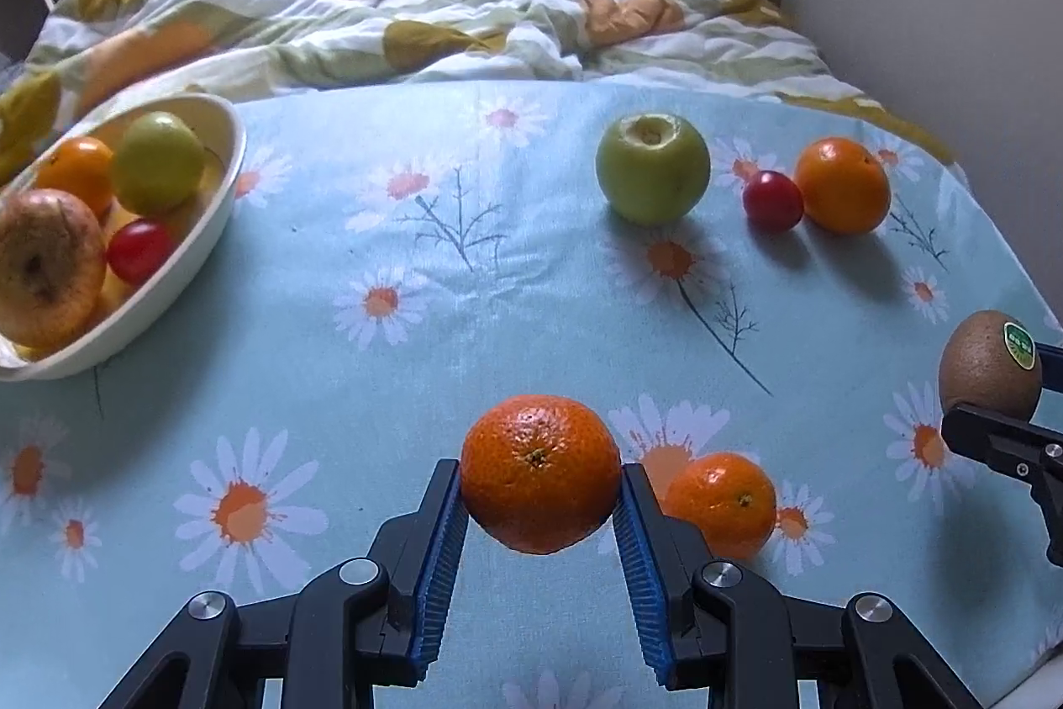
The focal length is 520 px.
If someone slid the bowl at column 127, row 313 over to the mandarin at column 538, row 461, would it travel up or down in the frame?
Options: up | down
down
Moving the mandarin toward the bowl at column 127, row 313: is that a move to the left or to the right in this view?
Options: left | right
left
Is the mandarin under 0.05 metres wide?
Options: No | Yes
Yes
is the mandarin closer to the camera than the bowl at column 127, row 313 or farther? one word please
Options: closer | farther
closer
